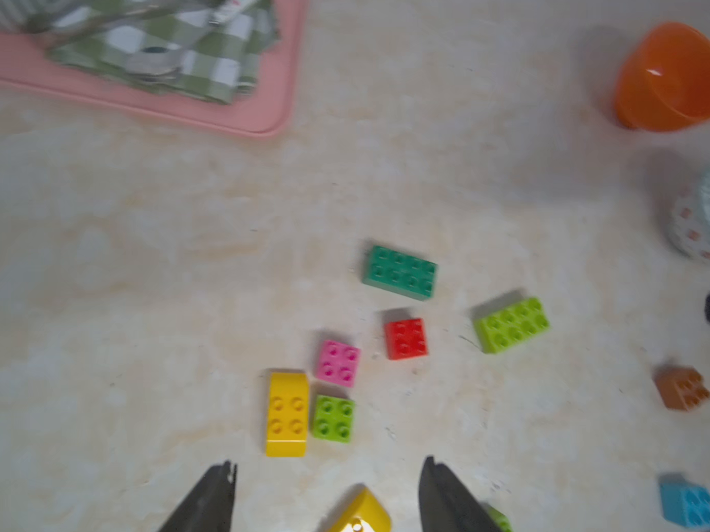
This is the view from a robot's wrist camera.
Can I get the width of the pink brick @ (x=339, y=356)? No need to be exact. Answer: Close to 3 centimeters.
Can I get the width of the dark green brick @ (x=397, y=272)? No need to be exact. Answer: Close to 3 centimeters.
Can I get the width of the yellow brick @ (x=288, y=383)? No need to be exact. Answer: Close to 3 centimeters.
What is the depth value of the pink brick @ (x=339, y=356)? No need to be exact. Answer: 29 centimeters from the camera.
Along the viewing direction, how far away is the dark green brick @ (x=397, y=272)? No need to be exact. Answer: 30 centimeters or so.
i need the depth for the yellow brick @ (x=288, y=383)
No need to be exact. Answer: 28 centimeters, roughly.
